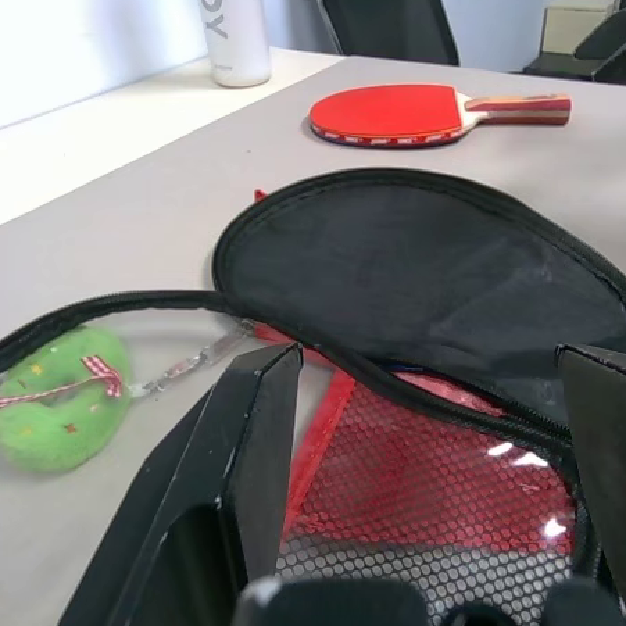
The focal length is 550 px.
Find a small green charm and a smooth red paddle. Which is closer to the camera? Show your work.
Small green charm: at (63, 401), depth ≈ 23.5 cm
Smooth red paddle: at (408, 114), depth ≈ 52.4 cm
Depths: 23.5 < 52.4
Closer: small green charm
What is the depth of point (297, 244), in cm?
34.4
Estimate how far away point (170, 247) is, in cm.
35.5
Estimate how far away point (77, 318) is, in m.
0.262
